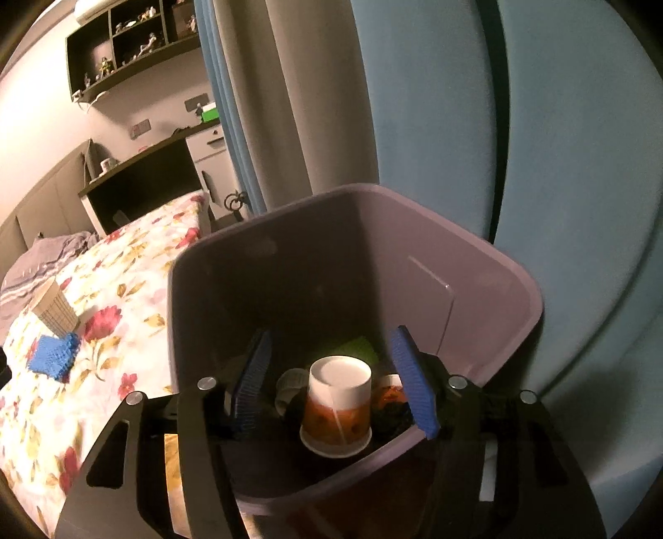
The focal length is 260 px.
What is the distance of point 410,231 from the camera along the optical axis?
26.4cm

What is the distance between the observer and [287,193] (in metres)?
0.432

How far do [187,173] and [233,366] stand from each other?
59.50 inches

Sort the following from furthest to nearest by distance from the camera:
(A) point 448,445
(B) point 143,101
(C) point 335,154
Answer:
(B) point 143,101
(C) point 335,154
(A) point 448,445

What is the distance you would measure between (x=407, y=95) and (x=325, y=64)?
0.426ft

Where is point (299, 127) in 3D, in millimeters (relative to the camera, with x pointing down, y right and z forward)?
(-199, -42, 311)

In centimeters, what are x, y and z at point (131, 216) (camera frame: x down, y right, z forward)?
(-37.6, -134.7, 133.2)

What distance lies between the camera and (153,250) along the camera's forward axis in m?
0.362

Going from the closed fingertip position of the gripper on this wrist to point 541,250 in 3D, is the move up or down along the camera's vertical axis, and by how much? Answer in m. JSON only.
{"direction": "up", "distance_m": 0.051}

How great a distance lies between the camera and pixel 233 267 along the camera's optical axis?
28.0 cm

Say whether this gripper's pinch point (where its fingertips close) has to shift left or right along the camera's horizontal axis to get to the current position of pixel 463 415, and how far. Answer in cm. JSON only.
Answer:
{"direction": "right", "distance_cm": 3.7}

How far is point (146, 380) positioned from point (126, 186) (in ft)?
5.373

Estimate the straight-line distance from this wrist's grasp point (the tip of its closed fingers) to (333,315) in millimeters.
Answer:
271

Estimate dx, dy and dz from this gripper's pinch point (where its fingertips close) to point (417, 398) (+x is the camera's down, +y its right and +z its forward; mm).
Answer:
(8, 29, -51)

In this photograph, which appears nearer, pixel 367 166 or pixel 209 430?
pixel 209 430

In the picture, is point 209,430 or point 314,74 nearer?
point 209,430

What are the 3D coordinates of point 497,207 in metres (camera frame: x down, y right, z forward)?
(-0.053, 0.140, 0.176)

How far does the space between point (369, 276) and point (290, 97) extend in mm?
282

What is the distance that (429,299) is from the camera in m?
0.275

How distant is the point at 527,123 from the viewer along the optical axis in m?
0.104

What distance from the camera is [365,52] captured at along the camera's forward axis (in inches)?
7.16

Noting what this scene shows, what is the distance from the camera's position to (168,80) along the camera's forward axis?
1155mm

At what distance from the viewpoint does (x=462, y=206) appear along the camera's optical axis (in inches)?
7.97

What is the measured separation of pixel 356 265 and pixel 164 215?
1.452 feet

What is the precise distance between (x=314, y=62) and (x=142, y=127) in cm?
185.6

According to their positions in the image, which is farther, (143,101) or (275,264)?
(143,101)

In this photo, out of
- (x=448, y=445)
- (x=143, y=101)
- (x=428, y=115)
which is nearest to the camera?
(x=448, y=445)
